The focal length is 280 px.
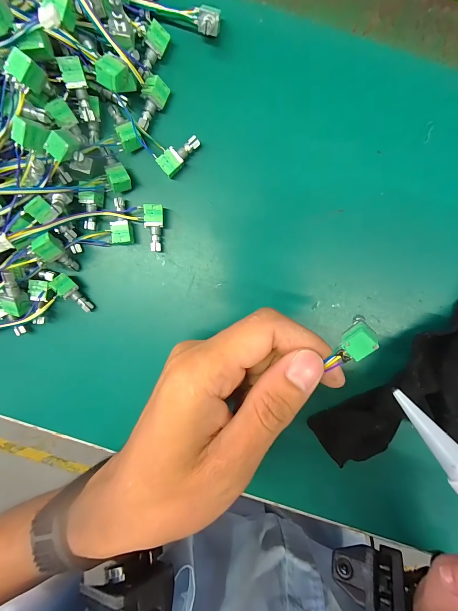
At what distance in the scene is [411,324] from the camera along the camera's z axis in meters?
0.186

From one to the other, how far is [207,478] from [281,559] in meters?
0.184

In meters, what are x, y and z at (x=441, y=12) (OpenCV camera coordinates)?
(0.128, -0.176, 0.168)

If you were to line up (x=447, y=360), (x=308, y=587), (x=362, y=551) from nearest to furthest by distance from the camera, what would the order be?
(x=447, y=360), (x=362, y=551), (x=308, y=587)

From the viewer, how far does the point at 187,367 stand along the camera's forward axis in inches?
4.70

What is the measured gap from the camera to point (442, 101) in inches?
6.70

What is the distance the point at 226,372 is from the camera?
0.120m

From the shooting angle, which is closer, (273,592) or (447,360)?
(447,360)

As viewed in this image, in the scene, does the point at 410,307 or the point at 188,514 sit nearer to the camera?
the point at 188,514

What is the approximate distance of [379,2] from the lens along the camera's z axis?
6.57 inches

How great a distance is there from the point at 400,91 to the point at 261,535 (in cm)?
34.7

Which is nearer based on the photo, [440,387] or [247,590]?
[440,387]

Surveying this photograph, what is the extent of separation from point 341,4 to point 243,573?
0.383 m

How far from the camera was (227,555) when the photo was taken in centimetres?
23.5

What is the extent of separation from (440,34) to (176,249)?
0.206m

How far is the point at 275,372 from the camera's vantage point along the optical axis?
0.412 ft

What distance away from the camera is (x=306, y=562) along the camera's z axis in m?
0.235

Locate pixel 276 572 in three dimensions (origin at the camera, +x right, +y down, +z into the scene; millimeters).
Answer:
(37, 210, 218)

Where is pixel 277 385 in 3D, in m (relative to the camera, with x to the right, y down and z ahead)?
(0.022, 0.035, 0.123)

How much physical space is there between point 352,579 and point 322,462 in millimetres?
78

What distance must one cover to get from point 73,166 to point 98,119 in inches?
1.32

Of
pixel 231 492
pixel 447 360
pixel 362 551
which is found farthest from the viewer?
pixel 362 551

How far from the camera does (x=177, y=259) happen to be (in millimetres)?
185
